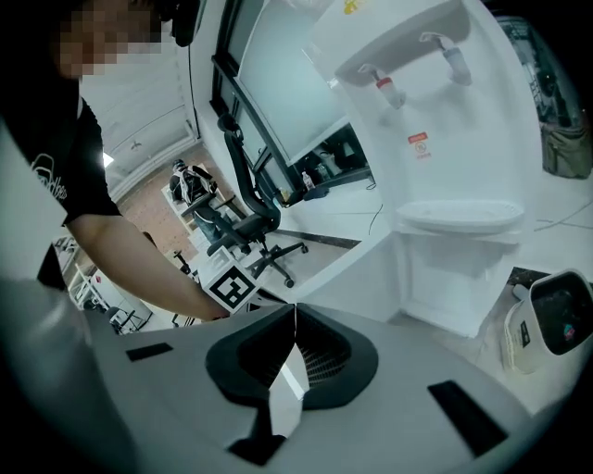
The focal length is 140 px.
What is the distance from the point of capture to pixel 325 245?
3.728 feet

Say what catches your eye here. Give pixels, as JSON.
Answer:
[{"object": "drip tray", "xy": [460, 215]}]

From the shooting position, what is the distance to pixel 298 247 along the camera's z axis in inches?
52.41

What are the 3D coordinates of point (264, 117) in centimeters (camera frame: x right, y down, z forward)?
(-33.3, -127.3, 122.1)

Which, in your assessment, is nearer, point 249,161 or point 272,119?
point 272,119

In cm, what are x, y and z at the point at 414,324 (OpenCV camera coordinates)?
(42.0, 31.5, 35.3)

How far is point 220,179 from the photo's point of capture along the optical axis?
108.17 inches

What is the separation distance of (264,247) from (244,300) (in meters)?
0.88

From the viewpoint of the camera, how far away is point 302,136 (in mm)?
1089

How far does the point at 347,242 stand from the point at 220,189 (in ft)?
9.56

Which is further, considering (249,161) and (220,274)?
(249,161)

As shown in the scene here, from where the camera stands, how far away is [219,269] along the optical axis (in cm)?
18.6

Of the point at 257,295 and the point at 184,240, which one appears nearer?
the point at 257,295

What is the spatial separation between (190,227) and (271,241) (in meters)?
1.79

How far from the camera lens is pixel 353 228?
82.1 centimetres

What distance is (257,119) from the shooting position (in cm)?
122.5

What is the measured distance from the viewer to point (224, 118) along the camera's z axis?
0.71 metres

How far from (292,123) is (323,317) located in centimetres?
144.7
